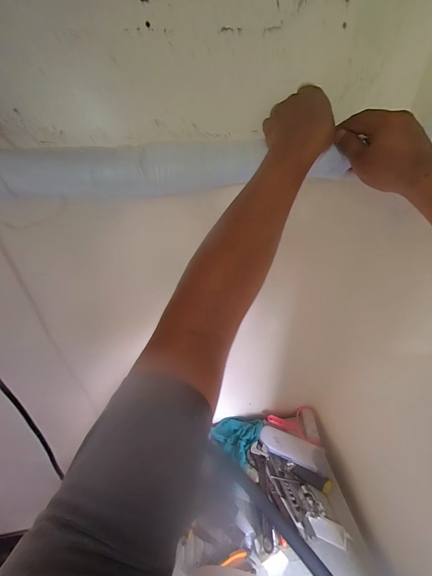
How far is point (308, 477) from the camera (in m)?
0.686
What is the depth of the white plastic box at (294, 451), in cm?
75.1
